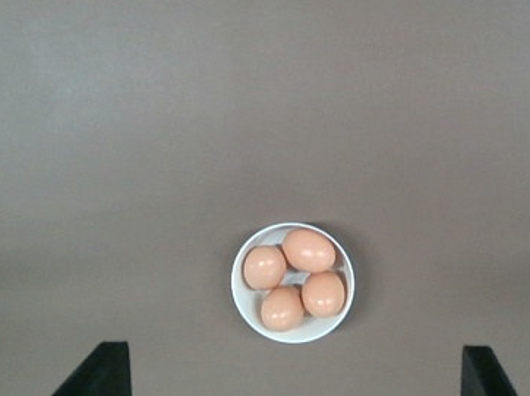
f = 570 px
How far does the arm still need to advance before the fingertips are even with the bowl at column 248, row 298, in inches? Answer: I'd say 14.9 inches.
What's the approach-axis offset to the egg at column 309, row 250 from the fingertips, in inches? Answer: I'd say 14.3 inches.
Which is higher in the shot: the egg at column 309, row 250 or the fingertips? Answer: In the shot, the egg at column 309, row 250 appears higher than the fingertips.
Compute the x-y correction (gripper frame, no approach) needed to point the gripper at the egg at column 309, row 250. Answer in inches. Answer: Shift 0.5 inches left and 3.0 inches down.
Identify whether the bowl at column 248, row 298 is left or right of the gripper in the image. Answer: Left, judging by the image.
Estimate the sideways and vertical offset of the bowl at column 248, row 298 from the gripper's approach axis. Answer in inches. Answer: Shift 2.9 inches left and 5.1 inches down.
